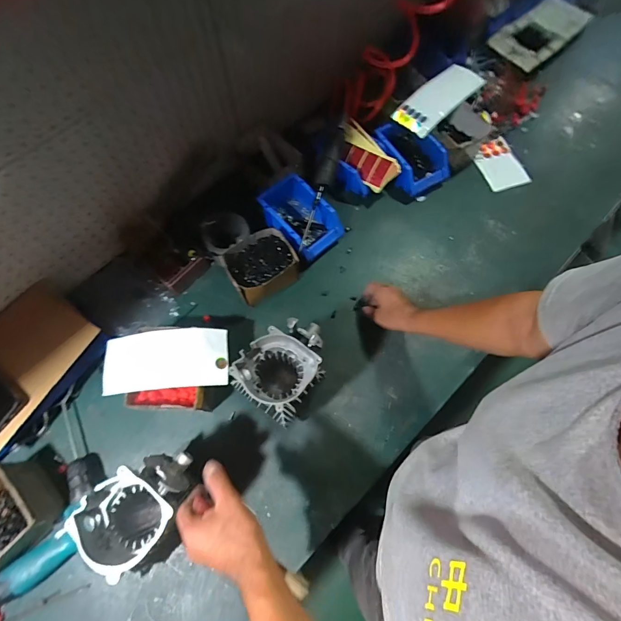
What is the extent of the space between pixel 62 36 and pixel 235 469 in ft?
2.41

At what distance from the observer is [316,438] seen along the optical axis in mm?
707

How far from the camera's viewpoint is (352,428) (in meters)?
0.72

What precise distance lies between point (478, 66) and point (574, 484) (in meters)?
1.20

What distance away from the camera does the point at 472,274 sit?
835 mm

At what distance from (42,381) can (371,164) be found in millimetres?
846

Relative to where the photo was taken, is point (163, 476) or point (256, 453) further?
point (256, 453)

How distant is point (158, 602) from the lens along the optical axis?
609 millimetres

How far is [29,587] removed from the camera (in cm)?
58.8

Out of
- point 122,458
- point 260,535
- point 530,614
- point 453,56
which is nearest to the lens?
point 530,614

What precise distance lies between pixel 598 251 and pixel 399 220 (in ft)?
4.34

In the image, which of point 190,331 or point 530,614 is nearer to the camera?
point 530,614

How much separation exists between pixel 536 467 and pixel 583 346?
105 mm

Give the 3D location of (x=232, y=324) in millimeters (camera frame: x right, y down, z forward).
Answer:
(-175, 31, 800)

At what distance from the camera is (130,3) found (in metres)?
0.55

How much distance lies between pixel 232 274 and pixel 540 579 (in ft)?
2.24

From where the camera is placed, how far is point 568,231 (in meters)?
0.88

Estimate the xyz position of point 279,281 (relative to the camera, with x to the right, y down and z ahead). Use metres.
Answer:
(-0.068, -0.062, 0.780)

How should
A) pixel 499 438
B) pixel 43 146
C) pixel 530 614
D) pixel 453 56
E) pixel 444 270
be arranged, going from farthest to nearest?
1. pixel 453 56
2. pixel 444 270
3. pixel 43 146
4. pixel 499 438
5. pixel 530 614

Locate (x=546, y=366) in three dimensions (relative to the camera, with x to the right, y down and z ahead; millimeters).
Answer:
(185, 44, 280)

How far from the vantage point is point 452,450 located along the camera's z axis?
1.257 ft

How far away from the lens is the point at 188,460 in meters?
0.54
